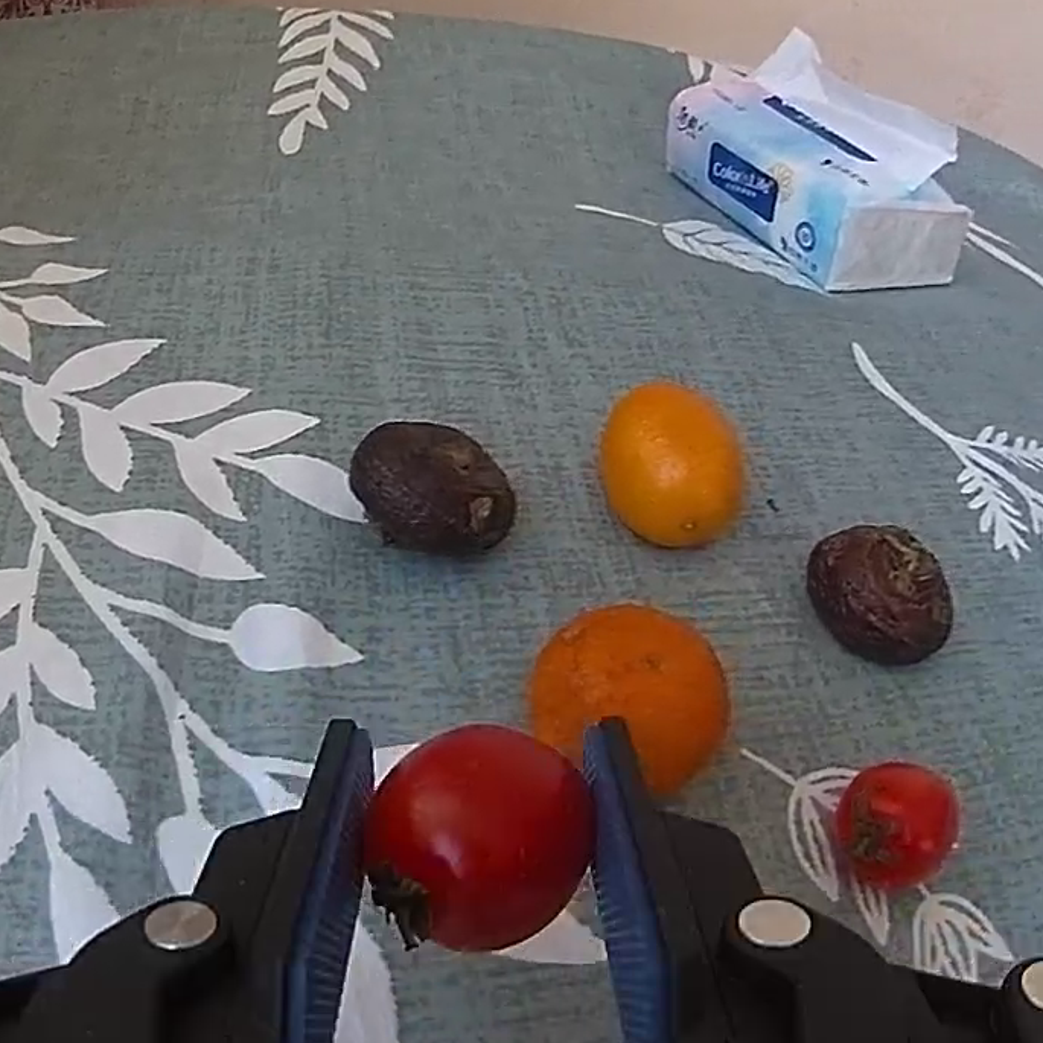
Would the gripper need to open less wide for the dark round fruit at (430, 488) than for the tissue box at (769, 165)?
yes

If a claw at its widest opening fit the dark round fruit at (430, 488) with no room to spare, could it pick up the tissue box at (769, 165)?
no

